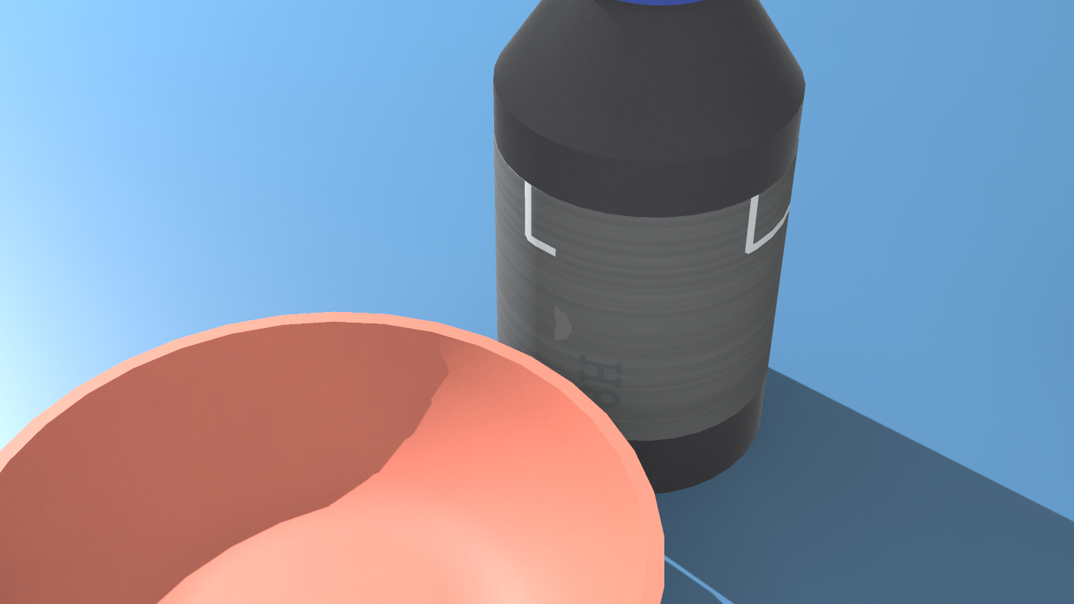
**Question:** Between the spot at (x=673, y=80) and the spot at (x=1035, y=451), which is at greater depth?
**Answer:** The spot at (x=1035, y=451)

**Question:** How much distance separates the camera from the spot at (x=752, y=582)?
**Answer:** Roughly 27.4 cm

**Question:** So how far away from us is the spot at (x=575, y=200) in this picture?
**Answer:** Roughly 25.0 cm

**Question:** What's the camera's distance to the spot at (x=431, y=545)?
**Answer:** Roughly 27.5 cm

**Question:** Not the pixel distance, the real one: how far is the spot at (x=271, y=470) from the spot at (x=673, y=80)?
**Answer:** Roughly 11.0 cm

**Question:** Along the viewing direction, how far away is the spot at (x=880, y=461)?
**Answer:** Roughly 29.8 cm

